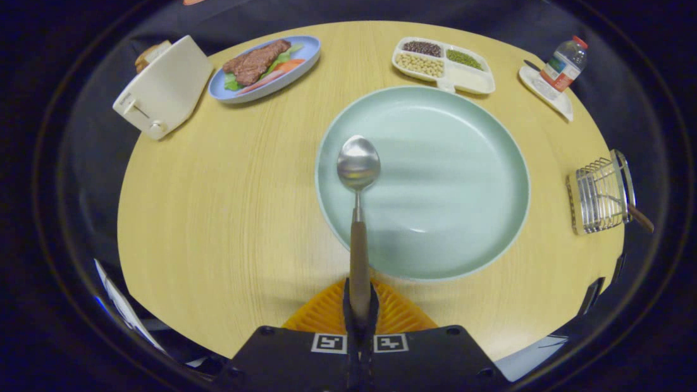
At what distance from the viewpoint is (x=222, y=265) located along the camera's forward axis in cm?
18.1

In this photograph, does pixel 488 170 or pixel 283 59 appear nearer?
pixel 488 170

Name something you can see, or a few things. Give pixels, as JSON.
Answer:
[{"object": "bottle", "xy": [563, 64]}]

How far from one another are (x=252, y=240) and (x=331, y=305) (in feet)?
0.40

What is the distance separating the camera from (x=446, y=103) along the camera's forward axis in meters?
0.19

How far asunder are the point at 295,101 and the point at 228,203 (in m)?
0.17

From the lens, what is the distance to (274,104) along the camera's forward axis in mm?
236

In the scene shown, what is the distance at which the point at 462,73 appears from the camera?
0.21m

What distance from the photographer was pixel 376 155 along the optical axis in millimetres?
179

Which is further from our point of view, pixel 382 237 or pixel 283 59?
pixel 283 59

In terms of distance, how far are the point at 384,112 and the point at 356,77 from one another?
98 millimetres

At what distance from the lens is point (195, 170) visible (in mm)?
222

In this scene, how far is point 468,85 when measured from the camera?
0.659 feet

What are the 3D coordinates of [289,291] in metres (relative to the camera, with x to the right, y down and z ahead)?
(-0.058, 0.104, 0.168)

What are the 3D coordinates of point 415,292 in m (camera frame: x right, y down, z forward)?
(0.058, 0.100, 0.156)

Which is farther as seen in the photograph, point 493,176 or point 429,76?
point 429,76

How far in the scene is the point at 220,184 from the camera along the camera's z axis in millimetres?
209

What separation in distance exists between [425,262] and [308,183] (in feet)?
0.44
